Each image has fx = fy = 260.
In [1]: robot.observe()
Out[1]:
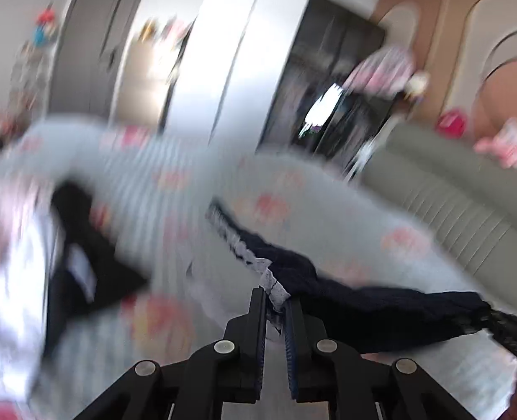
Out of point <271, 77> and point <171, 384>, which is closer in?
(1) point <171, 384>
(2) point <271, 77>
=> 1
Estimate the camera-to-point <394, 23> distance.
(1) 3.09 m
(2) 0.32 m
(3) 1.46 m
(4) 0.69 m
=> 3
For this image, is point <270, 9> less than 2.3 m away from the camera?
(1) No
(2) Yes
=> 2
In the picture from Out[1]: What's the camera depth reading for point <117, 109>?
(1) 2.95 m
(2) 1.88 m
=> 2
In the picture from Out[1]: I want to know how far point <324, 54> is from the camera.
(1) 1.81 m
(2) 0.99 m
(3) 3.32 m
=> 1
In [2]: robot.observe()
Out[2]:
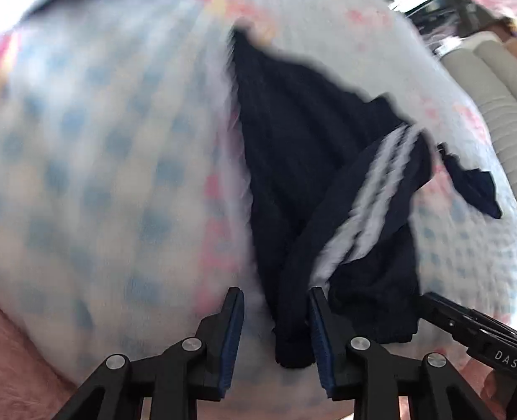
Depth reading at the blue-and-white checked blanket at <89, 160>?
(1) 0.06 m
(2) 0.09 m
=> 2
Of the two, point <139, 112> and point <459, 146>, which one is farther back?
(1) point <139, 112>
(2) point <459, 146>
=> 2
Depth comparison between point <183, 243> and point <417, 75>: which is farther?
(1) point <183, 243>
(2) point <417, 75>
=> 2
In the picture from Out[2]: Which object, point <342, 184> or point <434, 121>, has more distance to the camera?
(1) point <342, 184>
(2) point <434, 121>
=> 2
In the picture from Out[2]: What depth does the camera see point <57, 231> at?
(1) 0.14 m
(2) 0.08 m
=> 2
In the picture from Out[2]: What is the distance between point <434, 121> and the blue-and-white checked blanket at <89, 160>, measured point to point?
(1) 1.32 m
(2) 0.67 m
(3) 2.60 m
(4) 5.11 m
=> 2
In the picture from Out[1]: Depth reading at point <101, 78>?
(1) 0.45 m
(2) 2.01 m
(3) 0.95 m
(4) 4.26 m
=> 2
